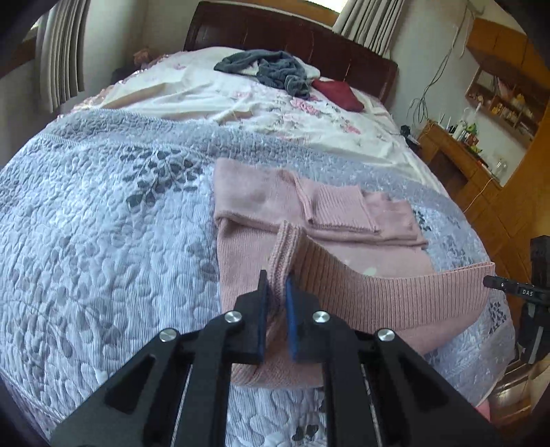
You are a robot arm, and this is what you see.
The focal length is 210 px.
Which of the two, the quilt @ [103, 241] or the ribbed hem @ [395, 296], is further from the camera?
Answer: quilt
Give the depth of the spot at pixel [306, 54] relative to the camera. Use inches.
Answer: 51.0
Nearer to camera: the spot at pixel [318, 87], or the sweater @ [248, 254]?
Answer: sweater @ [248, 254]
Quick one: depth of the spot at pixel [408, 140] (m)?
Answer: 1.607
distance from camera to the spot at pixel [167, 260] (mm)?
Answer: 240
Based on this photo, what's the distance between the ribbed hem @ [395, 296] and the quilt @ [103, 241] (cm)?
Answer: 33.7
